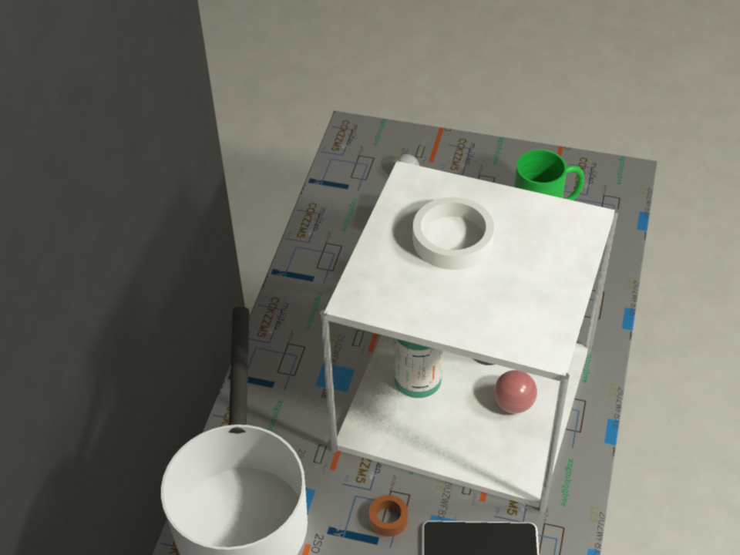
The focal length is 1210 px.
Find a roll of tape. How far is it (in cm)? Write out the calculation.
Location: (391, 504)
Edges: (388, 495), (388, 536)
Size in the image = 536 − 495 = 41 px
Real size ≈ 5.1 cm
Distance from the camera = focal length × real size / size in the image = 1210 × 5.1 / 41 = 150.5 cm
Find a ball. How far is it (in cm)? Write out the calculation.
Location: (515, 391)
Edges: (494, 391), (536, 391)
Size in the image = 536 − 494 = 42 px
Real size ≈ 5.4 cm
Distance from the camera = focal length × real size / size in the image = 1210 × 5.4 / 42 = 155.6 cm
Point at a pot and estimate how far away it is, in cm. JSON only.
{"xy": [236, 480], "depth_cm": 153.6}
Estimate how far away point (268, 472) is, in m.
1.54
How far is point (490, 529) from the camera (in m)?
1.48
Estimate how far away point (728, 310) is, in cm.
268.1
